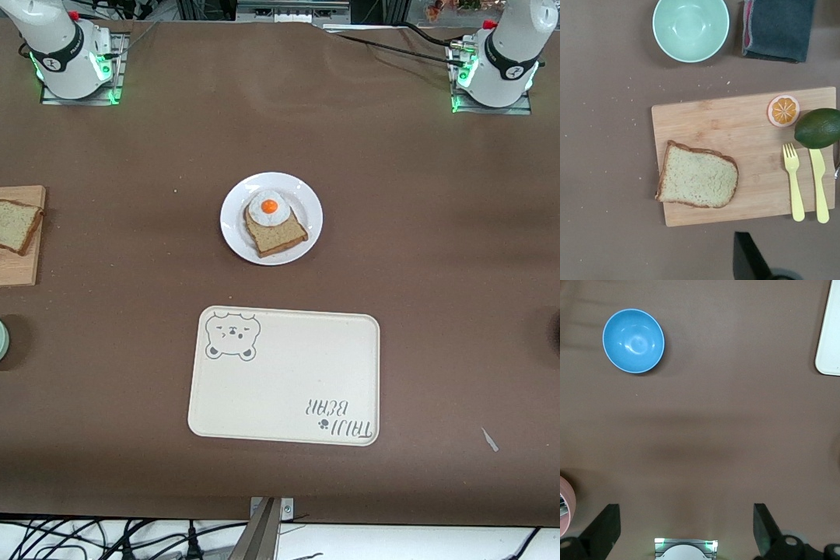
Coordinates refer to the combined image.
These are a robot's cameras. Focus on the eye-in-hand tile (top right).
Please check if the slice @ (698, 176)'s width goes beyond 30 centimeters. no
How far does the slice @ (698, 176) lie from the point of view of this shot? 56.0 centimeters
